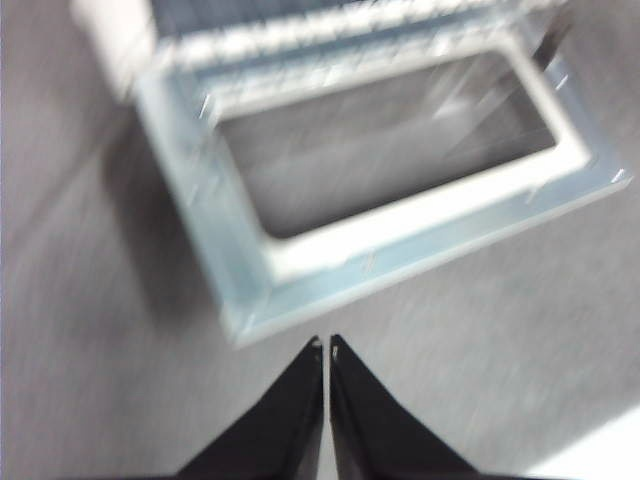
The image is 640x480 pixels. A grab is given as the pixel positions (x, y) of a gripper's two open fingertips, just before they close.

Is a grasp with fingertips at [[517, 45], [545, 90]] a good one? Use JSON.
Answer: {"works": true}

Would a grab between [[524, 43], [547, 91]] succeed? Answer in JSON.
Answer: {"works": true}

